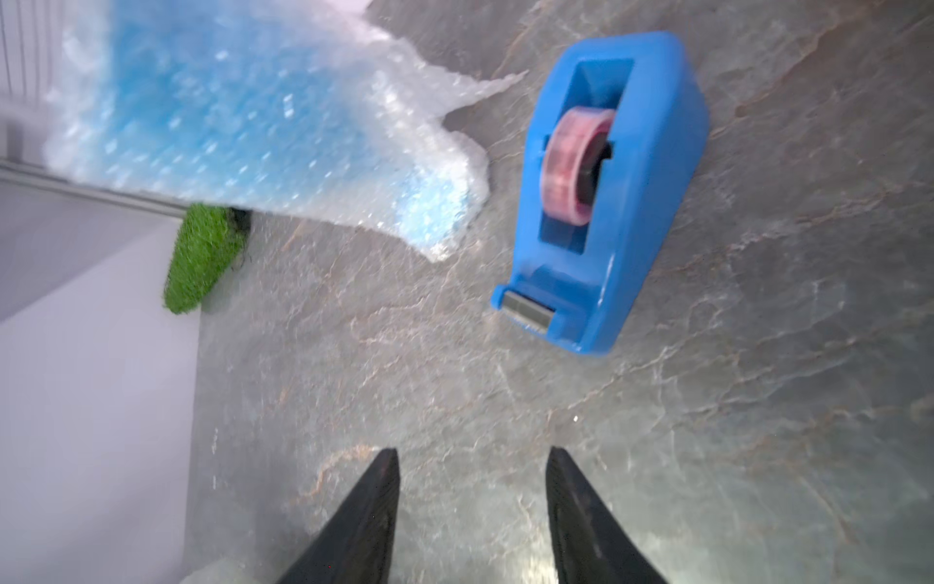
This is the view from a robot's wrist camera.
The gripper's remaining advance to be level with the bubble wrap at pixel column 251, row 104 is 6.5 centimetres.
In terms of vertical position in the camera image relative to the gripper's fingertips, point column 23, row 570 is further down.
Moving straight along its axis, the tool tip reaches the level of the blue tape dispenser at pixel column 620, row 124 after 6.3 centimetres.
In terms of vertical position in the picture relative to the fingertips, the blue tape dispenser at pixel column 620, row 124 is further up.
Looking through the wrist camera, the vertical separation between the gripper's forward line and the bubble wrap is 8.9 centimetres up.
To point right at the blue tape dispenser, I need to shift 5.2 centimetres right and 8.3 centimetres up.
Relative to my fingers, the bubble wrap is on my left.
